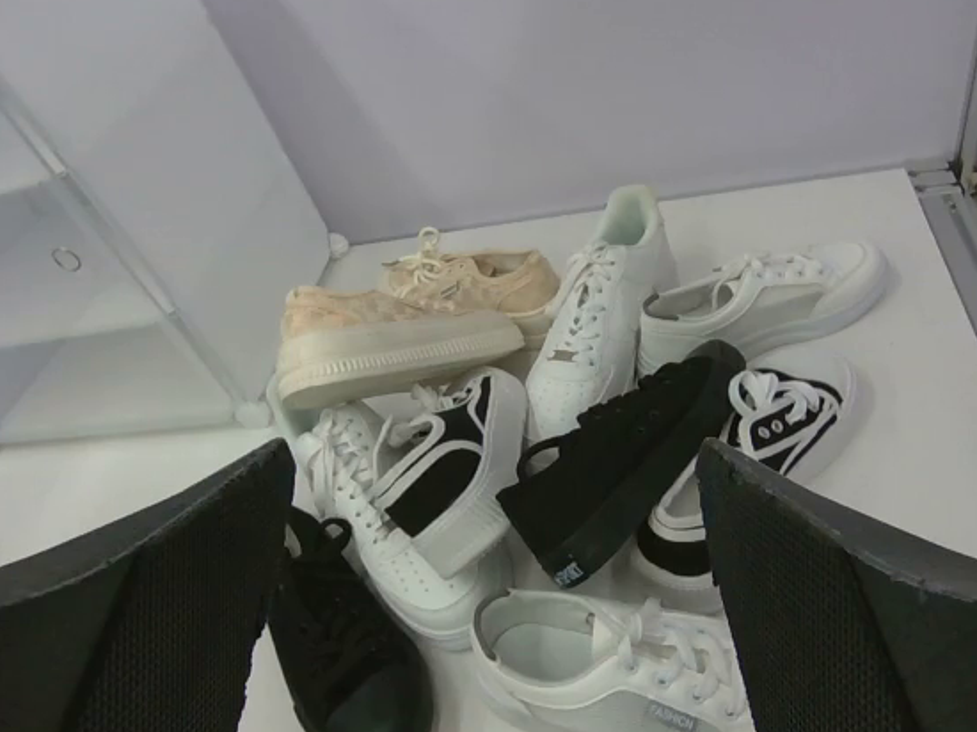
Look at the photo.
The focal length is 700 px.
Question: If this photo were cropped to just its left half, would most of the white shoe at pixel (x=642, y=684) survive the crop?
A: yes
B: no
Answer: B

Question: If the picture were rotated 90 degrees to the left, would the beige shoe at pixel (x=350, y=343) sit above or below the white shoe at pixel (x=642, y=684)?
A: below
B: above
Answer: A

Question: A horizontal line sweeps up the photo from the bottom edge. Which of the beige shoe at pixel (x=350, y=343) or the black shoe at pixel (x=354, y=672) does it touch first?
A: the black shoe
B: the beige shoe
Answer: A

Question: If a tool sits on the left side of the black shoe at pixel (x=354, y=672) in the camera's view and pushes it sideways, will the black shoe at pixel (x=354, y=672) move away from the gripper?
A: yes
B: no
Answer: B

